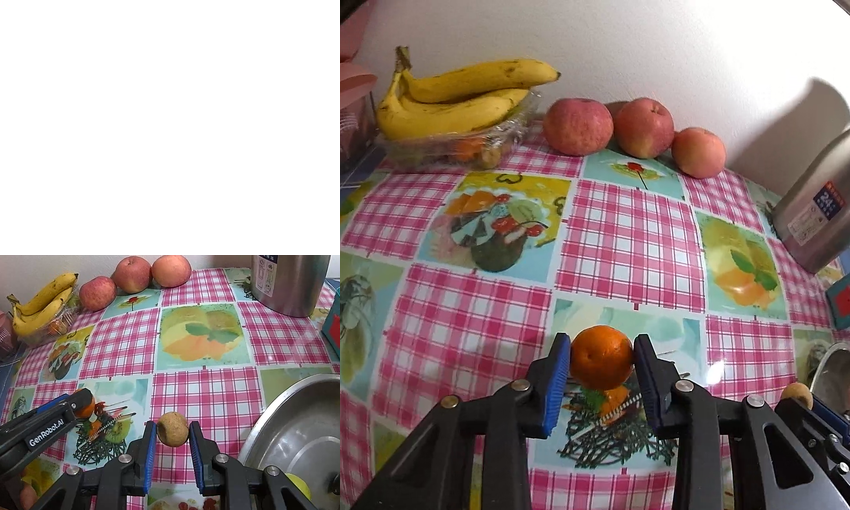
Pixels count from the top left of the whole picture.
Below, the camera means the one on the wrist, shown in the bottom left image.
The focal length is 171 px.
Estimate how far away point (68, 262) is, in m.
0.276
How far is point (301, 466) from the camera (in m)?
0.121
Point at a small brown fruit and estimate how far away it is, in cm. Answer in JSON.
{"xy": [173, 429], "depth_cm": 11.2}
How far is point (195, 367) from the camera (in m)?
0.200
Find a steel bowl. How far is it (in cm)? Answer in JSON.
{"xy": [269, 422], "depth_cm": 12.6}
